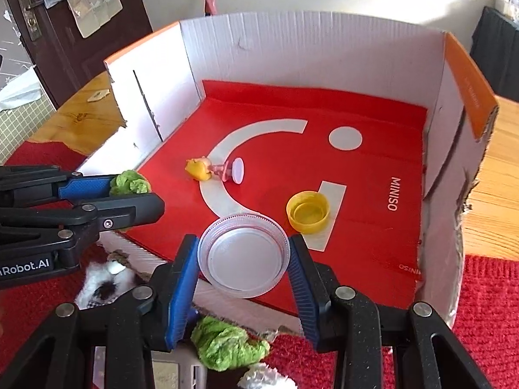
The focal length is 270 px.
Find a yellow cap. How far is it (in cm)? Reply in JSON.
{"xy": [309, 207], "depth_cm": 18.7}
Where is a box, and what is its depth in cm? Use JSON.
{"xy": [400, 63], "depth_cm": 18.9}
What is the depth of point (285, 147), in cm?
24.3
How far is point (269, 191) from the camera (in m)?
0.210
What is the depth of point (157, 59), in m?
0.252
